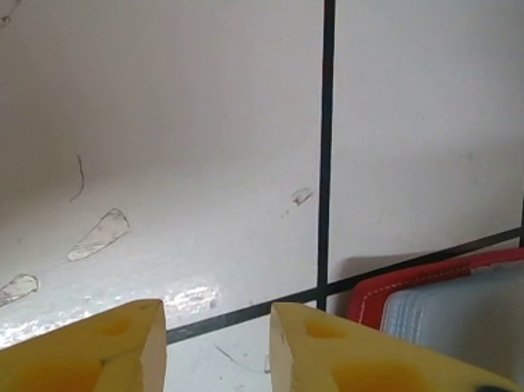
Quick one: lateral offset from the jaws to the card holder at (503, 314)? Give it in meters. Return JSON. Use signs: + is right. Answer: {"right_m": 0.100}
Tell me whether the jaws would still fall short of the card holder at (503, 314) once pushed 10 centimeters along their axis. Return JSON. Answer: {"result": false}
